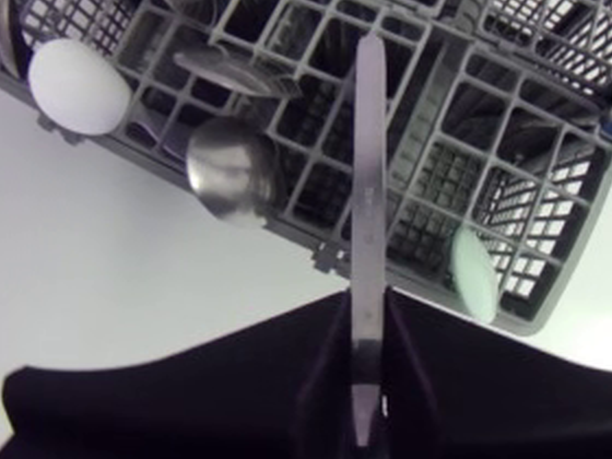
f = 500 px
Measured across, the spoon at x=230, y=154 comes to 2.3 centimetres.
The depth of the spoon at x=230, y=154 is 11.6 centimetres.
